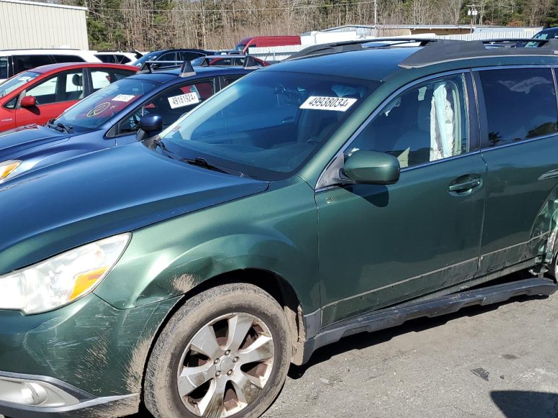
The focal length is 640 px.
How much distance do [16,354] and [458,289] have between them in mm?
2575

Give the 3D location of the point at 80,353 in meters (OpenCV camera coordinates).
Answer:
(-0.83, 0.60, 2.65)

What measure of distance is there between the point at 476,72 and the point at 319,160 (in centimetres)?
133

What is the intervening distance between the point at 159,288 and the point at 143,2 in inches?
2525

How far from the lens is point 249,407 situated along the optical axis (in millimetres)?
3140

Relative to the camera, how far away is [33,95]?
973 cm

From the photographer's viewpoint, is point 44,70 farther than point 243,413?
Yes

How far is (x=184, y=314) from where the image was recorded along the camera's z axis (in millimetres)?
2836

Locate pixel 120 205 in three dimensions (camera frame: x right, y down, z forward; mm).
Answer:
(-754, -17, 3052)

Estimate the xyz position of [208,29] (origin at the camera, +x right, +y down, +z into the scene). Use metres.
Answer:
(-6.25, -16.01, 57.63)

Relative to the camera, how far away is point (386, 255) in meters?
3.46

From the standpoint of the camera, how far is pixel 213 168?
349 cm

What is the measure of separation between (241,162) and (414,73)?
3.70 ft

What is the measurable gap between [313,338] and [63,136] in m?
4.30

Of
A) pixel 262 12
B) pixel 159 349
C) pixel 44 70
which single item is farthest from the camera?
pixel 262 12

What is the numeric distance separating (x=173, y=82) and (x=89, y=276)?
462cm

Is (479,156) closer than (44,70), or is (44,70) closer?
(479,156)

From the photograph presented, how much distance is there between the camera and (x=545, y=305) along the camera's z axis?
4.70 metres

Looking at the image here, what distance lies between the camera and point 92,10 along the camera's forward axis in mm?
60098

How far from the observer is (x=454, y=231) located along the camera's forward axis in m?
3.72

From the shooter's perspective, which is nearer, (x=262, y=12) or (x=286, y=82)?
(x=286, y=82)

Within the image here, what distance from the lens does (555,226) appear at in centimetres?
438

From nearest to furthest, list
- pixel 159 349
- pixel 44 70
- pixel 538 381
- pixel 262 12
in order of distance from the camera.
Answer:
pixel 159 349, pixel 538 381, pixel 44 70, pixel 262 12
